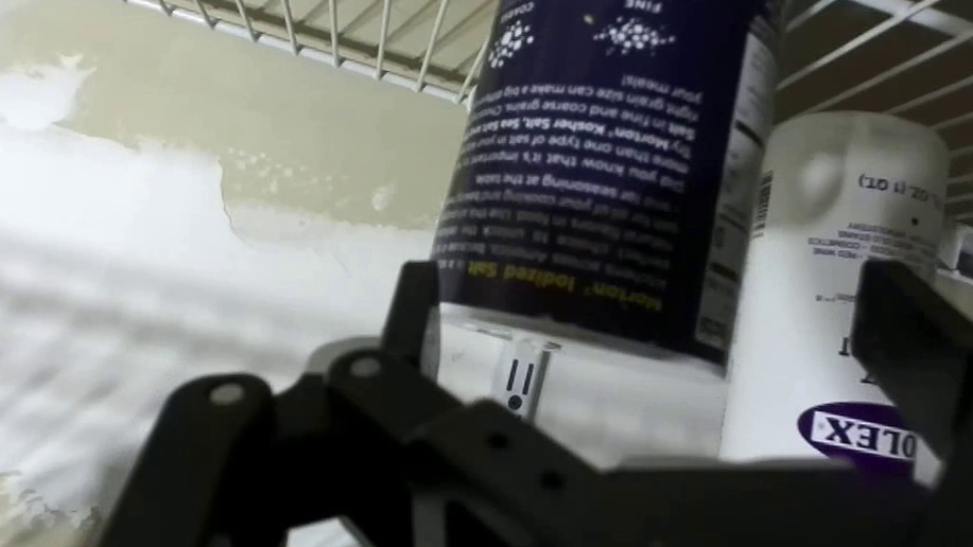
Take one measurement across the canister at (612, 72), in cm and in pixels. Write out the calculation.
True size ≈ 7.7 cm
Opposite edges: (487, 45), (770, 107)
Size in the image = sqrt((770 - 487)^2 + (107 - 45)^2) = 290 px
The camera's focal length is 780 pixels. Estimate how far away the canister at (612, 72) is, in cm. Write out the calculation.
Distance from the camera = focal length * true size / size in the image = 780 * 7.7 / 290 = 20.7 cm
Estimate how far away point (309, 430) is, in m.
0.11
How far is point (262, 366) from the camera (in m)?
0.46
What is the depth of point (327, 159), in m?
0.49
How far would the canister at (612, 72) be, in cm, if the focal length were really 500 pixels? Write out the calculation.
Distance from the camera = focal length * true size / size in the image = 500 * 7.7 / 290 = 13.3 cm
